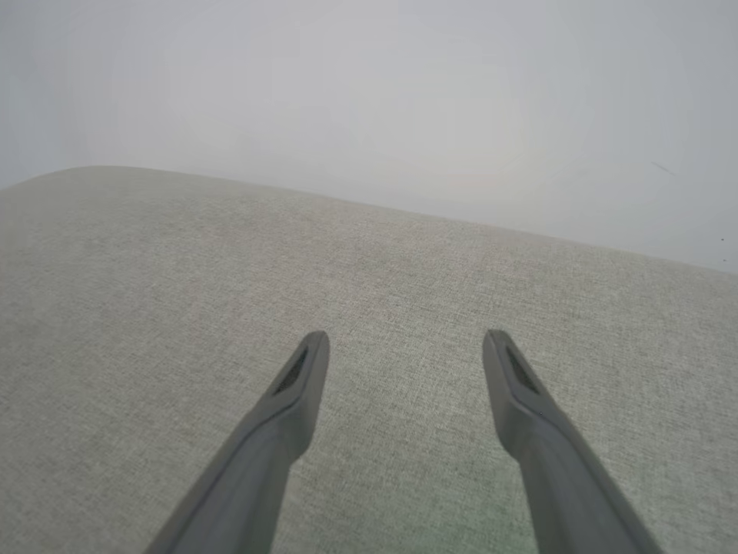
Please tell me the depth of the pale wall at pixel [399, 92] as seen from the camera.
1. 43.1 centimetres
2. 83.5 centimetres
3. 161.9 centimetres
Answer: 1
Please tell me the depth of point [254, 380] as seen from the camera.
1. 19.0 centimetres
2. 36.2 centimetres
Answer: 1
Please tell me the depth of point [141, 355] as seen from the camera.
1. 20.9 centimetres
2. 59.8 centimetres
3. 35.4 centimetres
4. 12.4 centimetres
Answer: 1
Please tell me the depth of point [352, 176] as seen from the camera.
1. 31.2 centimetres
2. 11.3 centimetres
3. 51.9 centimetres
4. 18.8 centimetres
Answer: 3
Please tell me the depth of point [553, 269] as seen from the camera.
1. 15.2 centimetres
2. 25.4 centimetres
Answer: 2
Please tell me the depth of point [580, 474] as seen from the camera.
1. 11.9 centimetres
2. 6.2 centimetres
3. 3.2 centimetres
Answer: 2
